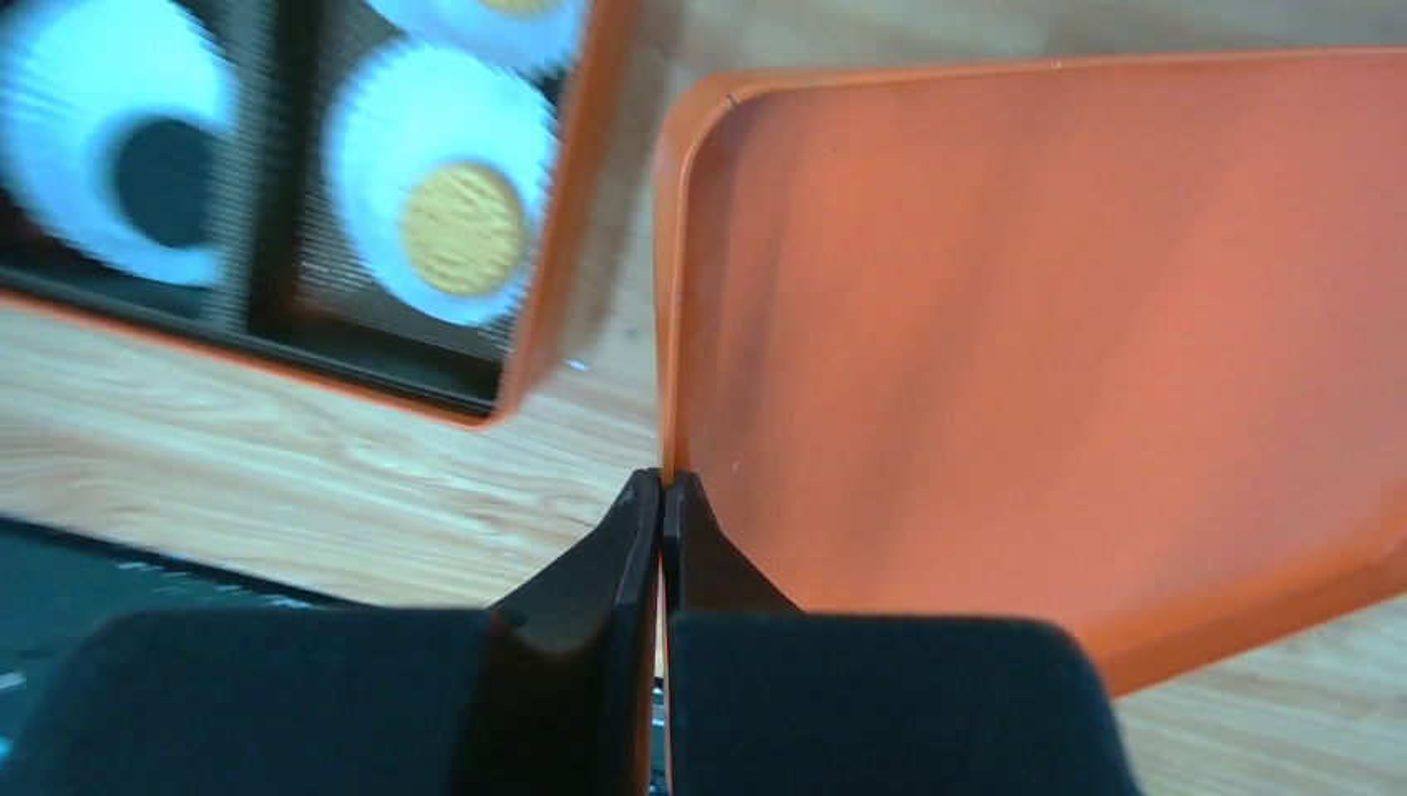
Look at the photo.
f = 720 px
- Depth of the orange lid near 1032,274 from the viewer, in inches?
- The orange lid near 1032,274 lies at roughly 6.8 inches from the camera.
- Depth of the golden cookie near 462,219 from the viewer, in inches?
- The golden cookie near 462,219 lies at roughly 10.3 inches from the camera.
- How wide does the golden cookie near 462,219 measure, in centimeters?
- In reality, the golden cookie near 462,219 is 4.7 centimeters wide.
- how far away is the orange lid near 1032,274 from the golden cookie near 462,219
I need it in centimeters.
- In the real scene, the golden cookie near 462,219 and the orange lid near 1032,274 are separated by 19.3 centimeters, point to point.
